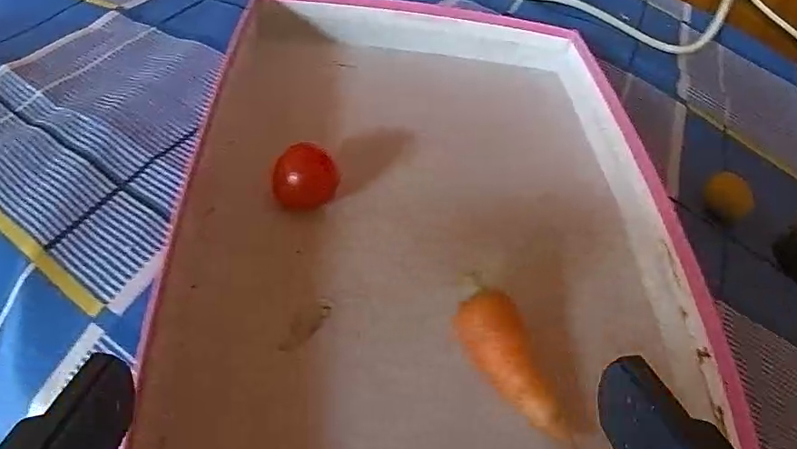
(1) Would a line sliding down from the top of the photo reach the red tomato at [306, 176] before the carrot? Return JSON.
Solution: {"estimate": "yes"}
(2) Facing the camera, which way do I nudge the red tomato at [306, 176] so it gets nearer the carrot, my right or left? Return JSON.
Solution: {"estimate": "left"}
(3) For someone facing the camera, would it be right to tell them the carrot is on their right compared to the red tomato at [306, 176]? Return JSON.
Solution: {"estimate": "no"}
